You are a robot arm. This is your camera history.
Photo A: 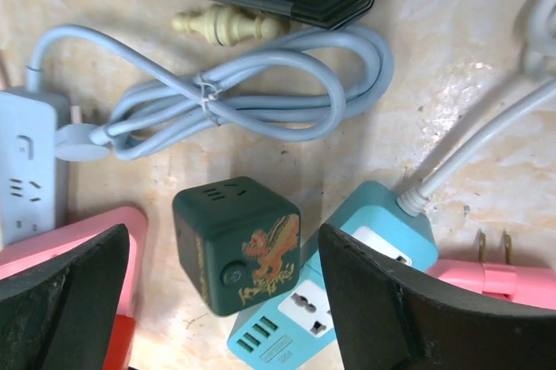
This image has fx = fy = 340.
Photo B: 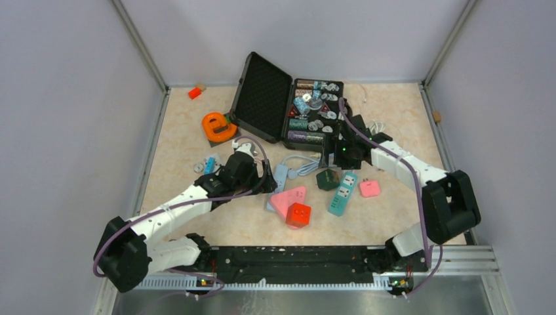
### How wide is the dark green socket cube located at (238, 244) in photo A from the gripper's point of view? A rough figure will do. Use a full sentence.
The real width of the dark green socket cube located at (238, 244) in photo A is roughly 7 centimetres.

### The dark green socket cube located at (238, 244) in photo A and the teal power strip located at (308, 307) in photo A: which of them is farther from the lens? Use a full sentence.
For the dark green socket cube located at (238, 244) in photo A versus the teal power strip located at (308, 307) in photo A, the deeper object is the teal power strip.

